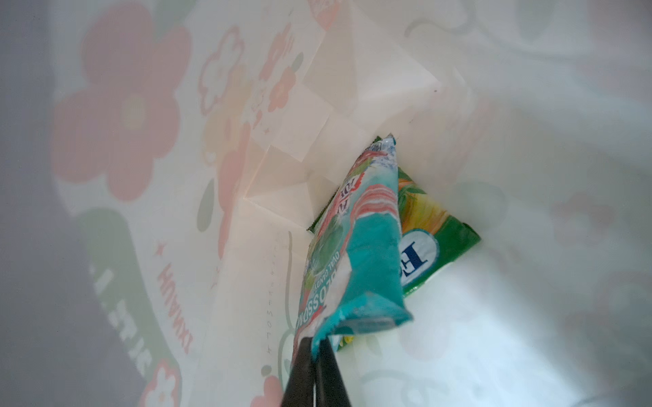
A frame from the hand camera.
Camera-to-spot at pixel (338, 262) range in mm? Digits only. 103
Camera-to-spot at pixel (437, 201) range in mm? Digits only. 197
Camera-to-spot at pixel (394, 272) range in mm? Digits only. 92
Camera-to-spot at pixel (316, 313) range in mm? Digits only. 98
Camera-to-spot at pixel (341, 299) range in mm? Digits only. 90
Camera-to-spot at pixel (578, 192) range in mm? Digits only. 143
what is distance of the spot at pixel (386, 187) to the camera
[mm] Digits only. 123
